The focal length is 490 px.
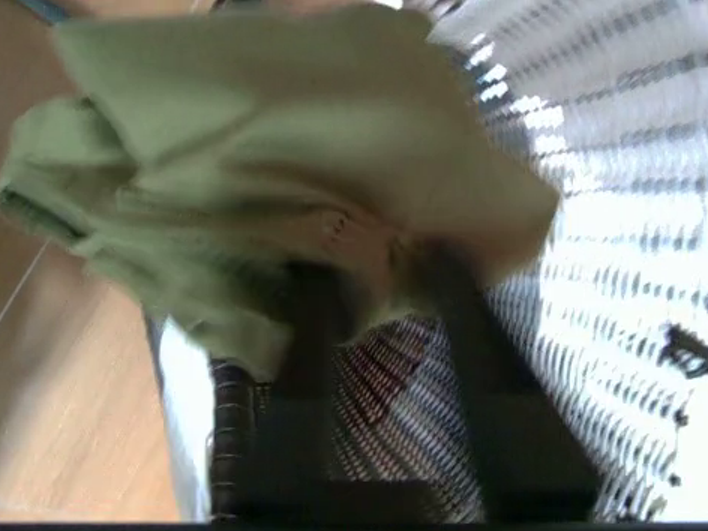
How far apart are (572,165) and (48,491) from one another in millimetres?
691

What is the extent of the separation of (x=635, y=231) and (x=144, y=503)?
2.212ft

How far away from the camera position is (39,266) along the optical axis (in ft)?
1.746

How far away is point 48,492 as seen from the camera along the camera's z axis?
59.4 centimetres

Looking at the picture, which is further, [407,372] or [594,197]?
[407,372]

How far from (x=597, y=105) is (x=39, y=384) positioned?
0.637m

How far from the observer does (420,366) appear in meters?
0.597

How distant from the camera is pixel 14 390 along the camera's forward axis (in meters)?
0.548

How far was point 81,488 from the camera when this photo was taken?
61.3cm

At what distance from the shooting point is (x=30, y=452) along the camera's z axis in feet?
1.875

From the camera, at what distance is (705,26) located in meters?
0.306

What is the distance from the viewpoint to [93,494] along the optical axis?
0.622 m

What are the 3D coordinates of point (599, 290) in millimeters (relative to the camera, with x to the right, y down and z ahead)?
(204, 21, 408)

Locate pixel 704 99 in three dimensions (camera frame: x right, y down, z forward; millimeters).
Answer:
(238, -113, 331)

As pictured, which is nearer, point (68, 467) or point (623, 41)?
point (623, 41)

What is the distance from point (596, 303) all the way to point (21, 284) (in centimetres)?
57.8

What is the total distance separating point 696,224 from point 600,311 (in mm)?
100

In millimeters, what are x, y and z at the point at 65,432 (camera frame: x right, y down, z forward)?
(-346, 200, 579)

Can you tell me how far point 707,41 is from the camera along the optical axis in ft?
1.025

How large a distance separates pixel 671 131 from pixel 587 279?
0.130m

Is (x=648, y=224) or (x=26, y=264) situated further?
(x=26, y=264)
